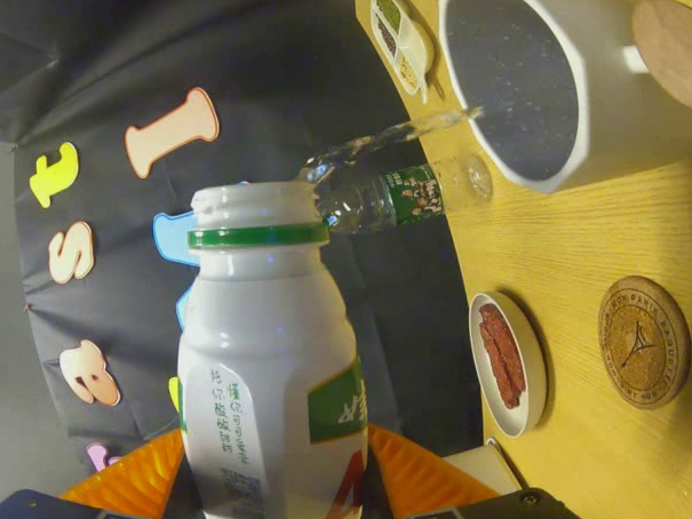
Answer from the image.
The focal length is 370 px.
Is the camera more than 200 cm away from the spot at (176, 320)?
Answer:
no
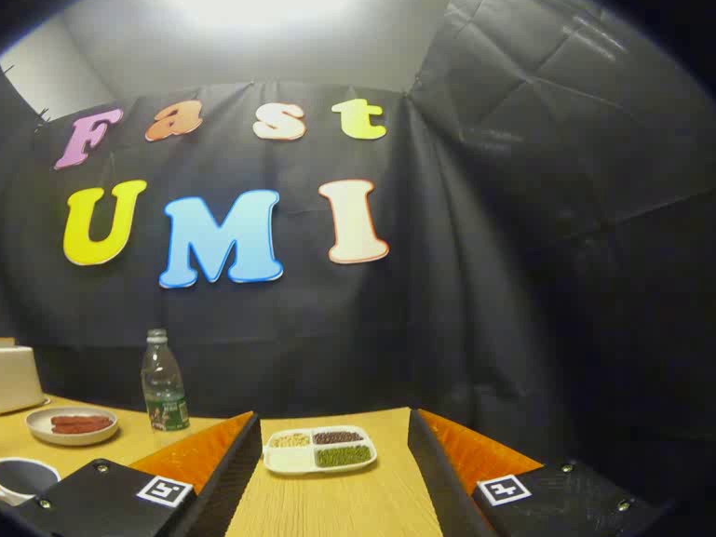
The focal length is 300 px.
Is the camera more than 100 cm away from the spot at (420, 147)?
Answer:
no
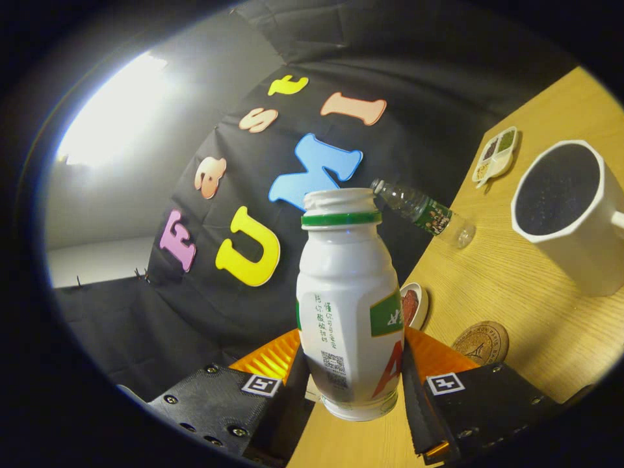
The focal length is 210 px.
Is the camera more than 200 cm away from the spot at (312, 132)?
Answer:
no
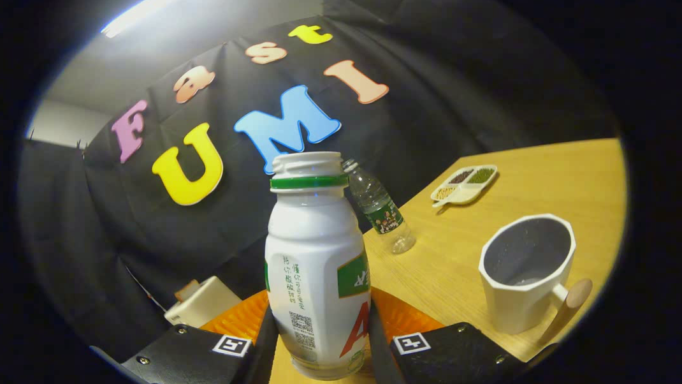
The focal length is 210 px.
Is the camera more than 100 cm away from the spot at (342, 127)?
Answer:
no
